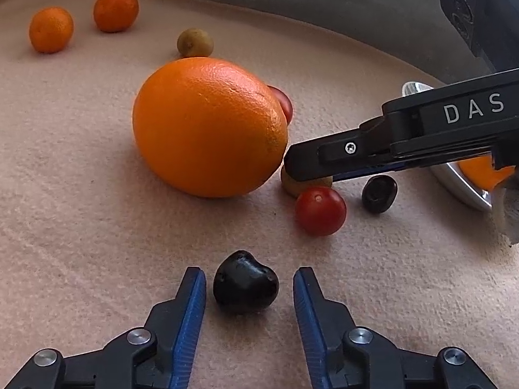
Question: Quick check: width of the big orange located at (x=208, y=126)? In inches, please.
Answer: About 2.8 in.

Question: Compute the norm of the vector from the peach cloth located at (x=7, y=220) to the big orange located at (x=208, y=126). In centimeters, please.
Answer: They're about 9.8 cm apart.

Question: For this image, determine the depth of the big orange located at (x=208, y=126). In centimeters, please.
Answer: Depth: 12.2 cm.

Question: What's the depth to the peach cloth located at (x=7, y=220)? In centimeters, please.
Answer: I'd estimate 10.9 cm.

